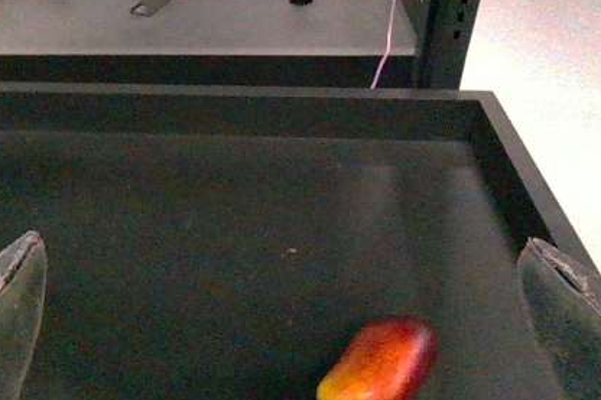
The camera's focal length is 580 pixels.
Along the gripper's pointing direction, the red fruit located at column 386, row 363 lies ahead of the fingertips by 23 centimetres.
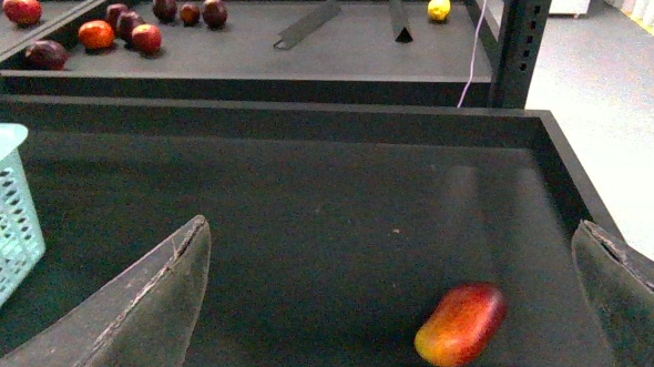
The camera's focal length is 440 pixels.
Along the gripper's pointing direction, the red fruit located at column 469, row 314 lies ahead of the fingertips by 24 centimetres.
